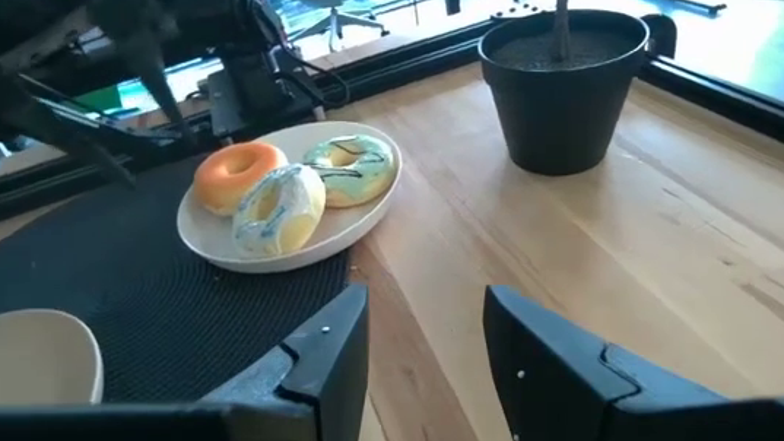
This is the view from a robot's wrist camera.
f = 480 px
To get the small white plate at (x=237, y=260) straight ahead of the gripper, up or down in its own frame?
down
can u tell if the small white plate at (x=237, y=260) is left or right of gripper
left
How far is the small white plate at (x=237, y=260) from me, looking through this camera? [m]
approx. 0.338 metres
